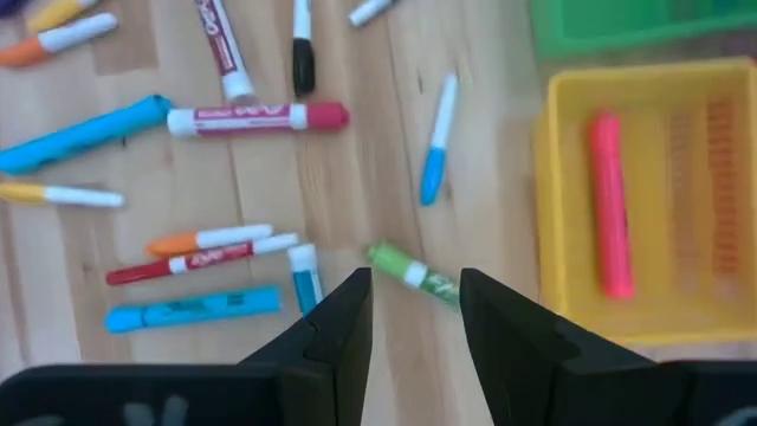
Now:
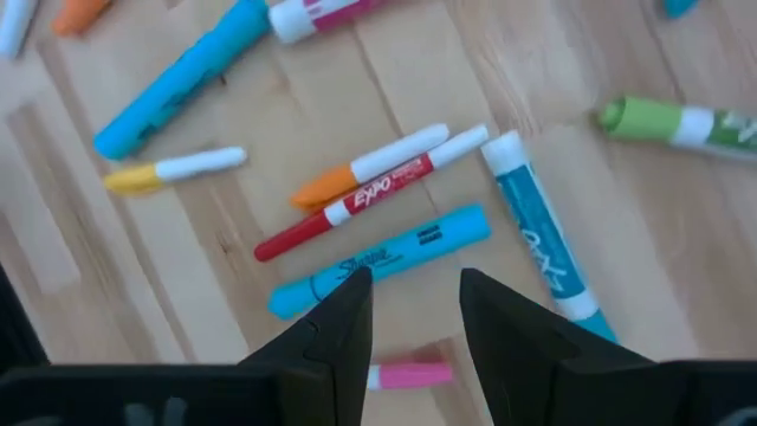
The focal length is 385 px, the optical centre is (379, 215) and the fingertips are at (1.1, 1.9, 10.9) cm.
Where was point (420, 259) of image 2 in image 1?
[225, 314]
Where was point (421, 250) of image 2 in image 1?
[227, 308]
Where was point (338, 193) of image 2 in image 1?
[183, 251]
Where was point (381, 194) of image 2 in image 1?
[213, 261]
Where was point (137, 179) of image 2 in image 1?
[27, 194]
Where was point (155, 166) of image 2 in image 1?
[46, 188]
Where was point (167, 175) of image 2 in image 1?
[54, 198]
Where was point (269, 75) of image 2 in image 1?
[160, 149]
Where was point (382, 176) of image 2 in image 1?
[217, 249]
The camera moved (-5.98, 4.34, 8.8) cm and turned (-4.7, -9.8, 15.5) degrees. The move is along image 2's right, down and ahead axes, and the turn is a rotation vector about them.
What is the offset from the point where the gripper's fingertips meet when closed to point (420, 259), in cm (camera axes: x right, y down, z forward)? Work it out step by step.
Match in image 1: (225, 314)
Lens distortion: small
With the camera's turn undone = (225, 314) rotated by (4.7, 9.8, -15.5) degrees = (324, 304)
Disparity in x = 324 - 420 = -96 px
Pixels from centre = 324 - 379 = -55 px
Depth = (focal length · move right - pixels from centre · move ahead) / disparity = (385 · (-5.98) - (-55) · 8.8) / (-96) = (-2302.3 - (-484)) / (-96) = -1818.3 / (-96) = 18.9 cm
Right of the camera = (x - centre x) · depth / focal length = (420 - 379) · 18.9 / 385 = 2.0 cm
Down from the camera = (y - centre y) · depth / focal length = (259 - 215) · 18.9 / 385 = 2.2 cm
Offset = (right, down, depth) - fingertips = (2.0, 2.2, 18.9) - (1.1, 1.9, 10.9) = (0.9, 0.3, 8.0) cm
Is that point where the fingertips would close? no
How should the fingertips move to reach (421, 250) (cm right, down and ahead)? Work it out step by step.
Match in image 1: (227, 308)
Lens distortion: small
With the camera's turn undone = (227, 308) rotated by (4.7, 9.8, -15.5) degrees = (324, 298)
Disparity in x = 324 - 421 = -97 px
Pixels from centre = 324 - 379 = -55 px
Depth = (focal length · move right - pixels from centre · move ahead) / disparity = (385 · (-5.98) - (-55) · 8.8) / (-97) = (-2302.3 - (-484)) / (-97) = -1818.3 / (-97) = 18.7 cm
Right of the camera = (x - centre x) · depth / focal length = (421 - 379) · 18.7 / 385 = 2.0 cm
Down from the camera = (y - centre y) · depth / focal length = (250 - 215) · 18.7 / 385 = 1.7 cm
Offset = (right, down, depth) - fingertips = (2.0, 1.7, 18.7) - (1.1, 1.9, 10.9) = (0.9, -0.2, 7.8) cm
Is that point where the fingertips would close? no
